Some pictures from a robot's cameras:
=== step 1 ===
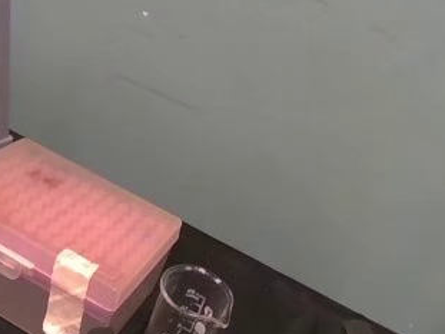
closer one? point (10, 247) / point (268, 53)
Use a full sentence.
Of point (10, 247) and point (268, 53), the camera is closer to point (10, 247).
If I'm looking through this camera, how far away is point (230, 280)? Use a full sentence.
Judging by eye, point (230, 280) is 38.6 cm from the camera.
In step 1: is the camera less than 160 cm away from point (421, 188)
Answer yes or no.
Yes
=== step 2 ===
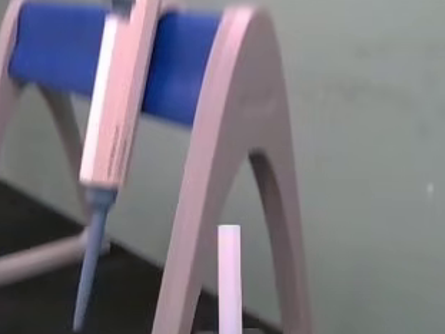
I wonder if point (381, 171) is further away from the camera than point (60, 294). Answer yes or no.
Yes
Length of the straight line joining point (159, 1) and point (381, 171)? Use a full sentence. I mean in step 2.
Taking depth into account, point (159, 1) and point (381, 171) are 45.3 cm apart.
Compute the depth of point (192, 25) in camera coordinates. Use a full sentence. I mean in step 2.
The camera sees point (192, 25) at a depth of 33.2 cm.
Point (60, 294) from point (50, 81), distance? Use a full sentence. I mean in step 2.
The 3D distance between point (60, 294) and point (50, 81) comes to 20.7 cm.
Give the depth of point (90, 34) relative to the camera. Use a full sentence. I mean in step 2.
The distance between the lens and point (90, 34) is 41.0 cm.
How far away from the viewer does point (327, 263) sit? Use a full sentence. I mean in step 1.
The range from the camera to point (327, 263) is 71.4 cm.
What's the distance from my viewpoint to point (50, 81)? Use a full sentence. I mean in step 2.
From the lens, point (50, 81) is about 44.8 cm away.
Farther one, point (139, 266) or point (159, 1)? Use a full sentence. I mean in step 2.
Of point (139, 266) and point (159, 1), the more remote from the camera is point (139, 266).
